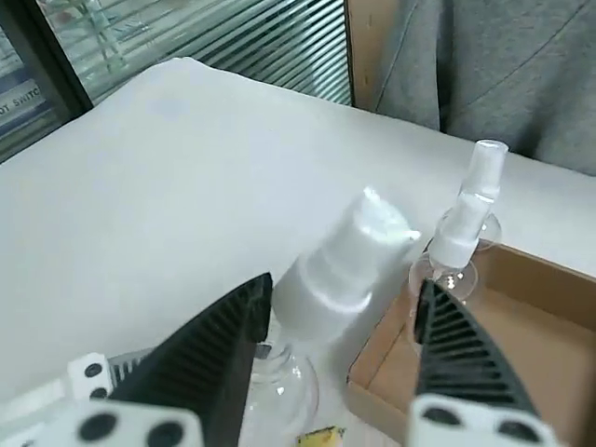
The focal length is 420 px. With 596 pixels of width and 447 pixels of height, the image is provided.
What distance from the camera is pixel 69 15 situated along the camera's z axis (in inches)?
22.94

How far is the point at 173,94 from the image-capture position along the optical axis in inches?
24.39

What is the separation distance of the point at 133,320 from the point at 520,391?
14.11 inches

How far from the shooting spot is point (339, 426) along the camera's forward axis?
0.980 ft

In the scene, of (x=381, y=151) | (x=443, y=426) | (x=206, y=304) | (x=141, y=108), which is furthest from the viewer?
(x=141, y=108)

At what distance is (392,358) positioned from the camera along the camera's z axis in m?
0.32

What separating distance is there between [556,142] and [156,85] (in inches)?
21.39

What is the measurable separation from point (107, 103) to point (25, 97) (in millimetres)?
103

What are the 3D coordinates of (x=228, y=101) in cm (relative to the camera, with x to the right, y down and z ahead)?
(-10.9, -17.2, 58.9)

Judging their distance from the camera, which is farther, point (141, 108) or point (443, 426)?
point (141, 108)

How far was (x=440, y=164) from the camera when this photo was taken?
45.6 cm

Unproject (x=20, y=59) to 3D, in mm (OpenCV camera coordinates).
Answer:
(-375, -215, 546)

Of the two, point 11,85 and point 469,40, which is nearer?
point 469,40

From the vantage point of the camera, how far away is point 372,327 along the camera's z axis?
348mm

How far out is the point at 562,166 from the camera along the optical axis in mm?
432

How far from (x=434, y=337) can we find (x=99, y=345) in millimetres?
348

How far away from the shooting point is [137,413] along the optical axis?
74mm

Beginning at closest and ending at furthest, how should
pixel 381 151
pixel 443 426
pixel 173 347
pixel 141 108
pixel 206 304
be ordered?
pixel 443 426
pixel 173 347
pixel 206 304
pixel 381 151
pixel 141 108

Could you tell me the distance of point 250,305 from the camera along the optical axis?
0.12m

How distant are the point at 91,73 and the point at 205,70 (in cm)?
16.9

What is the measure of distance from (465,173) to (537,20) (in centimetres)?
14.9

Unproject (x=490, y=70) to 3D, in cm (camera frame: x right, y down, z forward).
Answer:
(18.7, -15.7, 43.0)
